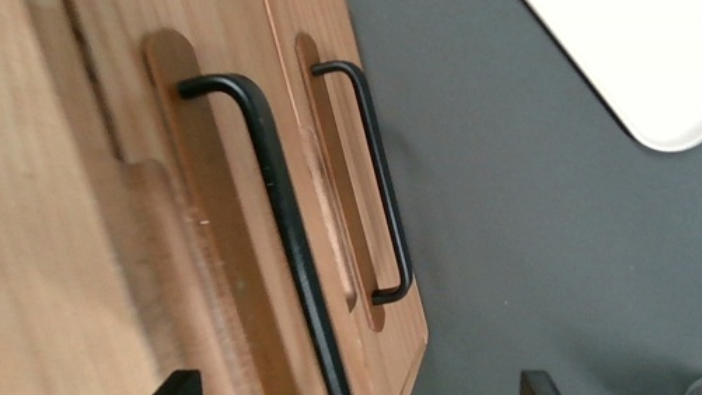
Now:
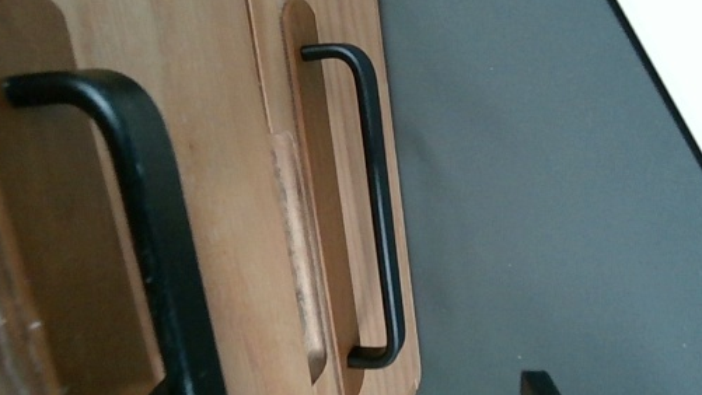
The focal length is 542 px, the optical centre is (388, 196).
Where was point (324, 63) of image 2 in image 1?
[326, 78]
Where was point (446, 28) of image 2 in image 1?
[409, 45]
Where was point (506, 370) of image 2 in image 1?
[496, 315]
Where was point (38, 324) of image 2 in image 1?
[207, 222]
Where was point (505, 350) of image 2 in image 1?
[493, 298]
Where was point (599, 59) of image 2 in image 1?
[527, 53]
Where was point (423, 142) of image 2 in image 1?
[403, 137]
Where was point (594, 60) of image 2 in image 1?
[524, 55]
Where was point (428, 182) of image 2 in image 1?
[411, 169]
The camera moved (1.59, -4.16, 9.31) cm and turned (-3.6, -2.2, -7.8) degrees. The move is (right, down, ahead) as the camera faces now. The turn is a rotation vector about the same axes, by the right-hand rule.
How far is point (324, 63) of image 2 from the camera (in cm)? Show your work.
Match in image 1: (326, 78)
Lens distortion: small
Without the rotation = (326, 78) rotated by (3.6, 2.2, 7.8) degrees = (365, 36)
Disparity in x = 365 - 324 = 41 px
Pixels from centre = 365 - 388 = -23 px
Depth = (focal length · move right - pixels from centre · move ahead) / disparity = (542 · 1.59 - (-23) · 9.31) / 41 = (861.78 - (-214.13)) / 41 = 1075.91 / 41 = 26.2 cm
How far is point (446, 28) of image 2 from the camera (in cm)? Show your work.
Match in image 1: (409, 45)
Lens distortion: small
Without the rotation = (409, 45) rotated by (3.6, 2.2, 7.8) degrees = (454, 13)
Disparity in y = 13 - 28 = -15 px
Pixels from centre = 13 - 196 = -183 px
Depth = (focal length · move down - pixels from centre · move ahead) / disparity = (542 · (-4.16) - (-183) · 9.31) / (-15) = (-2254.72 - (-1703.73)) / (-15) = -550.99 / (-15) = 36.7 cm
